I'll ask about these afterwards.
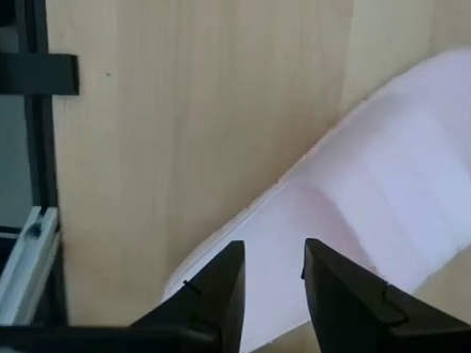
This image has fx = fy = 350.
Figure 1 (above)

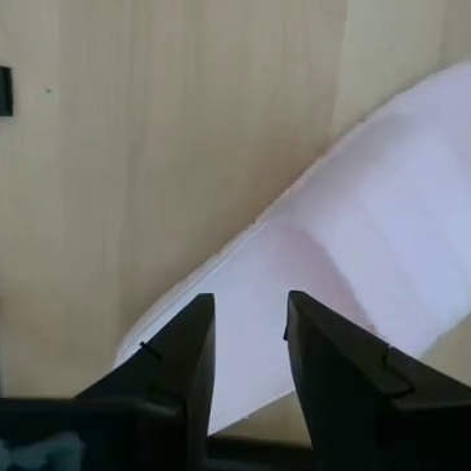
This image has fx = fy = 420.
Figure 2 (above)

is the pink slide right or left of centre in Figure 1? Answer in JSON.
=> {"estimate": "right"}
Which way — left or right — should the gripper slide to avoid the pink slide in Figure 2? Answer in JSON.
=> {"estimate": "left"}
